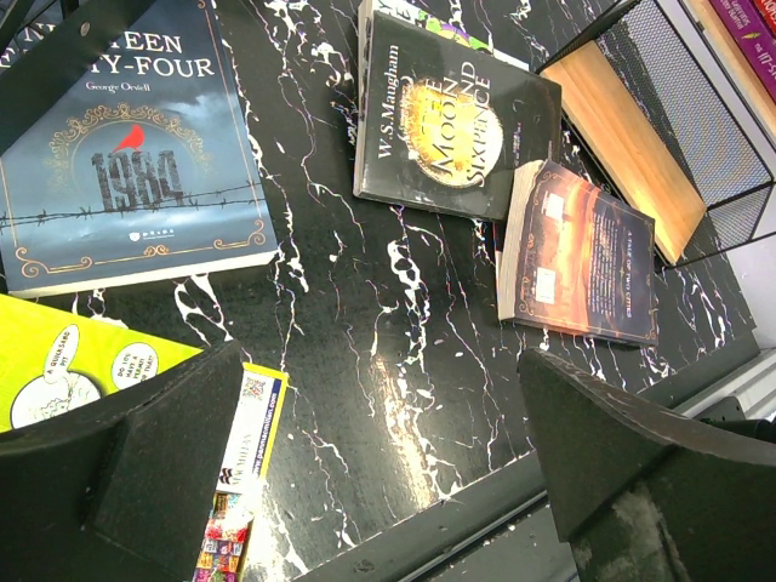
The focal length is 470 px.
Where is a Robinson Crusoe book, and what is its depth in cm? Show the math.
Position in the image: (575, 275)
Opposite edges: (573, 332), (596, 187)
Span in pixels = √((596 - 573)² + (332 - 187)²) = 147 px
Actual span ≈ 14.5 cm
Distance from the camera = focal length · actual span / span in pixels = 470 · 14.5 / 147 = 46.4 cm
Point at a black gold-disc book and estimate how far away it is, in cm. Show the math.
Position in the image: (456, 115)
Opposite edges: (442, 211), (471, 50)
Span in pixels = √((471 - 442)² + (211 - 50)²) = 164 px
Actual span ≈ 15.1 cm
Distance from the camera = focal length · actual span / span in pixels = 470 · 15.1 / 164 = 43.3 cm
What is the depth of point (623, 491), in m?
0.086
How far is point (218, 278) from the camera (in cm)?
31.2
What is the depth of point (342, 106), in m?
0.405
